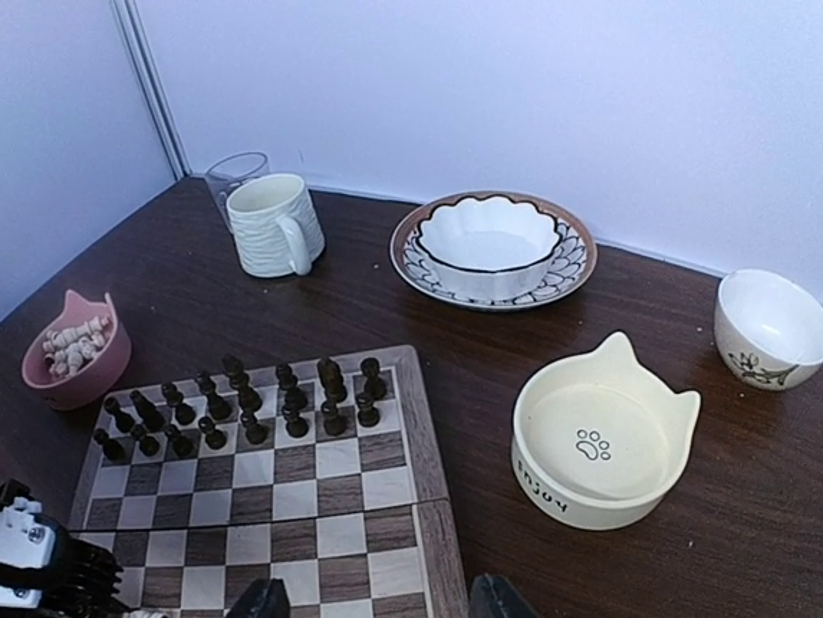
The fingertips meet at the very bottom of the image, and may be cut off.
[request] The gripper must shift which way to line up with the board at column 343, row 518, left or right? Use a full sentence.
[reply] With the gripper as reference, the board at column 343, row 518 sits to the left.
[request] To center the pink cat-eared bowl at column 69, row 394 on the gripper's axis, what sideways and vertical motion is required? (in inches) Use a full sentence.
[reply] In the gripper's own frame, pointing the fingers straight at the pink cat-eared bowl at column 69, row 394 calls for a shift of 12 in left and 5 in down.
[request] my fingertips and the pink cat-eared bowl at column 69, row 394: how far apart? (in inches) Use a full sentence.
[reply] Measured at the fingertips, my distance to the pink cat-eared bowl at column 69, row 394 is 17 in.
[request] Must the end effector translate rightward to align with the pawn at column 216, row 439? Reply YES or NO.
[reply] NO.
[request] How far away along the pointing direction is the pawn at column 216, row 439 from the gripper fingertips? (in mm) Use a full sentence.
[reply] Along the gripper's pointing direction, the pawn at column 216, row 439 lies ahead of the fingertips by 225 mm.
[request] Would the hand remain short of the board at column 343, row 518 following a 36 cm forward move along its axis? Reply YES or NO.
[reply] NO.
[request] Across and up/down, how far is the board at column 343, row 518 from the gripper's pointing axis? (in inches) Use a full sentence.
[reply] In the end effector's frame, pointing the fingers straight at the board at column 343, row 518 calls for a shift of 1 in left and 5 in down.
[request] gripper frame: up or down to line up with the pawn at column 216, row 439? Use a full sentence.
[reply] For pointing at the pawn at column 216, row 439, the required vertical shift in the gripper's frame is down.
